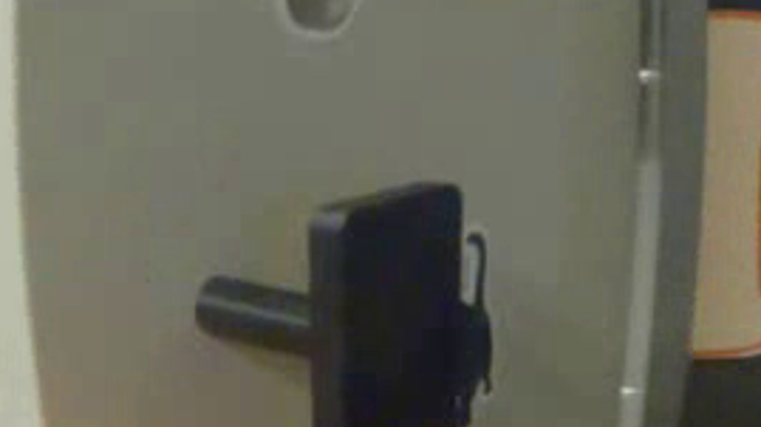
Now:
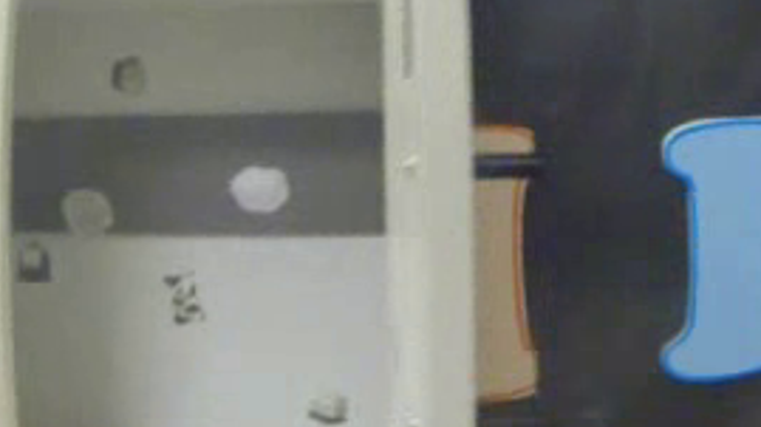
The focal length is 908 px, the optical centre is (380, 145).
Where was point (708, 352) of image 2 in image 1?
out of view
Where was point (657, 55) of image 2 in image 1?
out of view
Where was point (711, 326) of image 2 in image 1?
out of view
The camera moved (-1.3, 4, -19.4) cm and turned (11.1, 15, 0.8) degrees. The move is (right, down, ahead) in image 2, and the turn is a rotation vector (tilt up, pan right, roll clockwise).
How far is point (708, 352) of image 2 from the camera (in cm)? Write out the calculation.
In image 1: out of view, so can't triangulate
Estimated depth ~ 88.3 cm
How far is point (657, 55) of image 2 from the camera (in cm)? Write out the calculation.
In image 1: out of view, so can't triangulate
Estimated depth ~ 90.0 cm
